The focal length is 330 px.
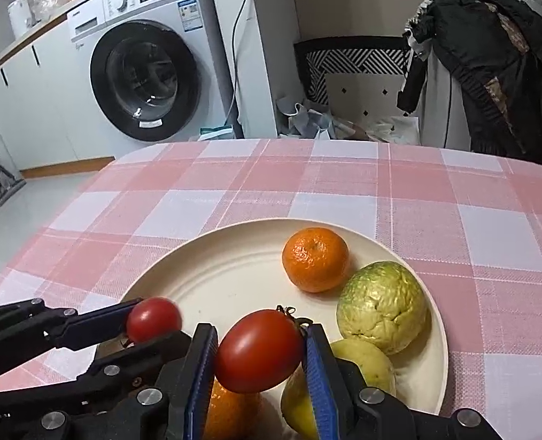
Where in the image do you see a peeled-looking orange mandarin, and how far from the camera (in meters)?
(231, 412), 0.122 meters

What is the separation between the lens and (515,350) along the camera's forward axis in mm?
148

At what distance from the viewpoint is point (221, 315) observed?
0.204 meters

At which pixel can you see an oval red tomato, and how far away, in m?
(258, 351), 0.102 m

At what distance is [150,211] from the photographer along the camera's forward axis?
1.079 ft

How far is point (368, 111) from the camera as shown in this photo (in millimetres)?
1451

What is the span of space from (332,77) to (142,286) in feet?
4.696

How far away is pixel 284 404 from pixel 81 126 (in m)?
1.667

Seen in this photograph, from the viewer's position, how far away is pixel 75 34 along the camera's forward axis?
0.958 meters

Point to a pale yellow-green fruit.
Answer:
(362,367)

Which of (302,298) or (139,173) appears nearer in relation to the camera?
(302,298)

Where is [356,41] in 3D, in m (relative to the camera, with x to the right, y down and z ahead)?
(0.378, -0.792, 1.258)

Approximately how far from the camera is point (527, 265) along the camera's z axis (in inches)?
7.70

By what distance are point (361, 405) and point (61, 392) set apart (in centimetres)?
10.5

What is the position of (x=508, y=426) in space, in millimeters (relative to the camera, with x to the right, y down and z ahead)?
(130, 105, 114)

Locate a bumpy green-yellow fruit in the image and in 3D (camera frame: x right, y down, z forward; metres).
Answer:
(383, 308), at (0.052, 0.040, 0.141)

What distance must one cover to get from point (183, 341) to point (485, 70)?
0.727 metres

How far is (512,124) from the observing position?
54.1cm

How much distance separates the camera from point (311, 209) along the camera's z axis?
0.942ft

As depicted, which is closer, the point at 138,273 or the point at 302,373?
the point at 302,373
